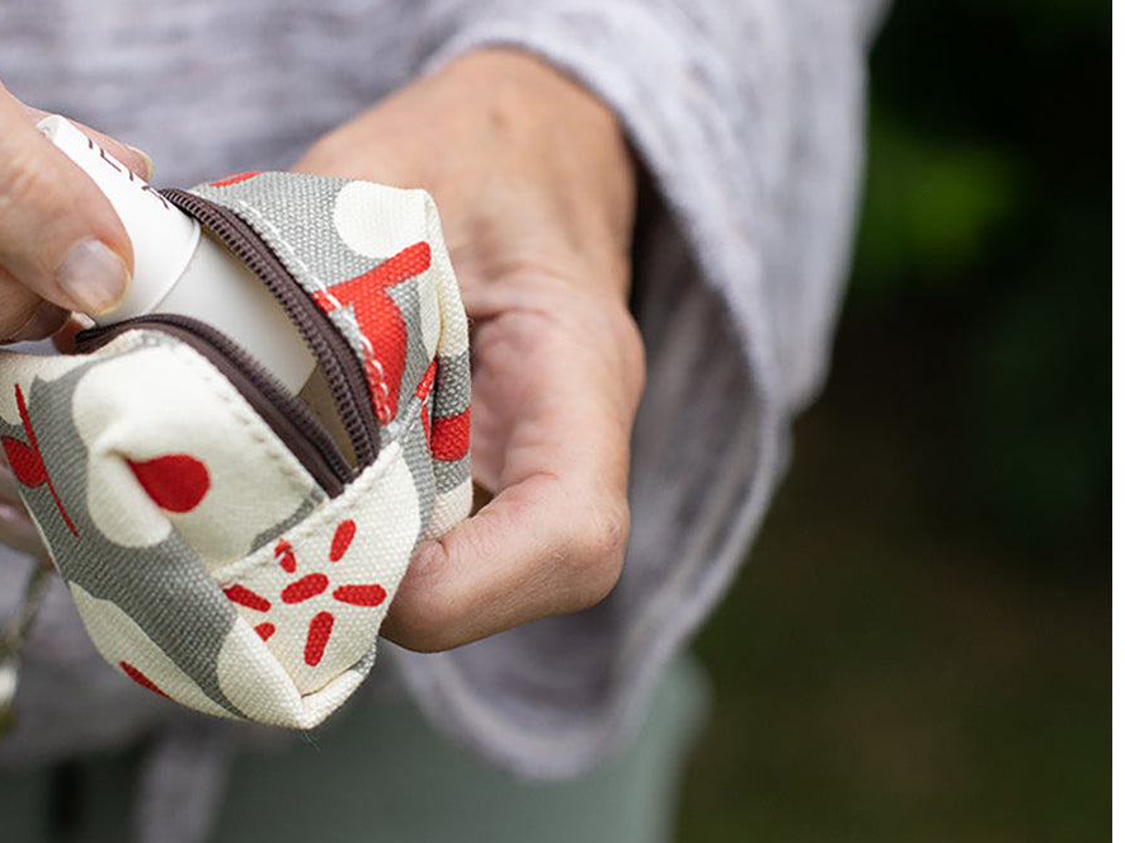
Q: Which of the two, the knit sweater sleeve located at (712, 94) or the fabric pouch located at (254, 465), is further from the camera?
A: The knit sweater sleeve is further.
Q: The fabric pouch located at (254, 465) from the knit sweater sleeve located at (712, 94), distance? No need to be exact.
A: That's roughly 5 inches.
